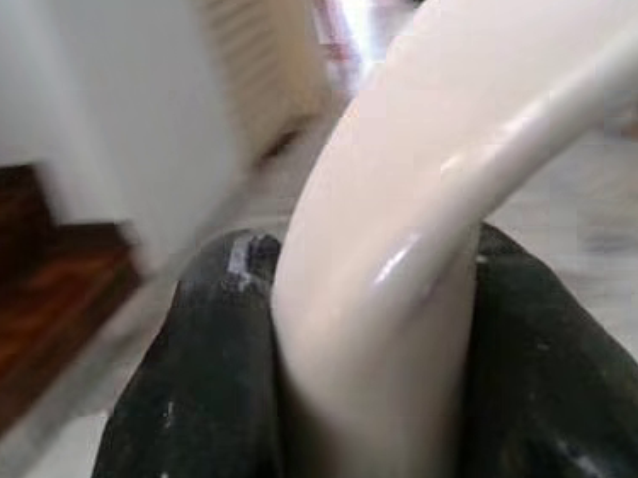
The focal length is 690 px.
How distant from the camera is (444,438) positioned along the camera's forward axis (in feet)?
0.23

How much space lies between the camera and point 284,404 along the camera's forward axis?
0.218 feet

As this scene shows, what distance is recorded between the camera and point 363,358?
6.0 cm

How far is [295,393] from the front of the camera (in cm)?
6.5

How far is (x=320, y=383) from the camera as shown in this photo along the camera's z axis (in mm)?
63

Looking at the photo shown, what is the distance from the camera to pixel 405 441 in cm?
6.7

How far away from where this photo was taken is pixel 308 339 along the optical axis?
0.203 feet

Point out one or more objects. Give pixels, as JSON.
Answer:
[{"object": "curved white dustpan handle", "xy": [484, 94]}]
